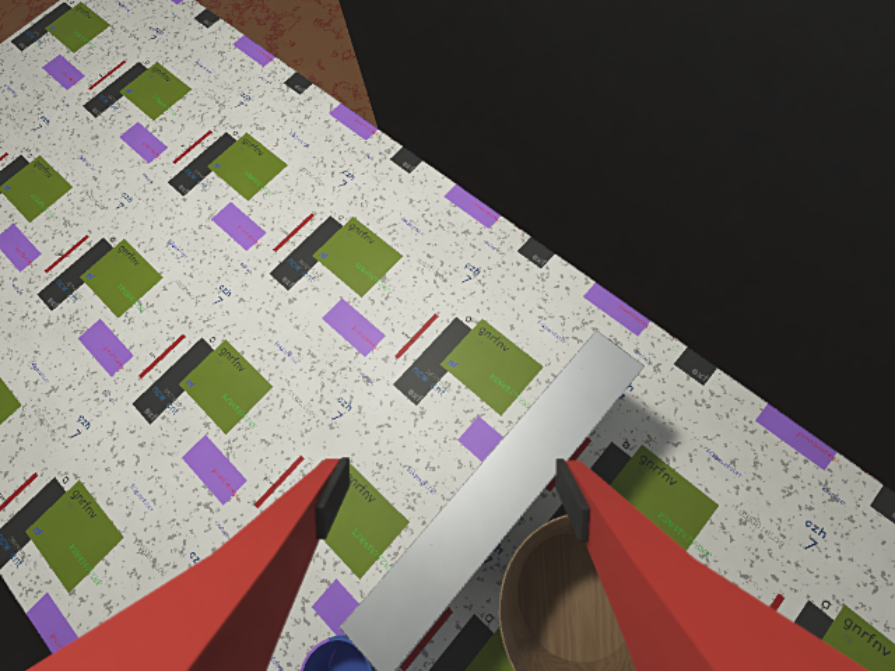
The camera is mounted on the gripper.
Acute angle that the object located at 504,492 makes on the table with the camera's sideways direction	48°
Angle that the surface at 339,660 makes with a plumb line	89°
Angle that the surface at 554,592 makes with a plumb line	90°
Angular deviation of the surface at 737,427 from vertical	90°
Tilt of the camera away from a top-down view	20°
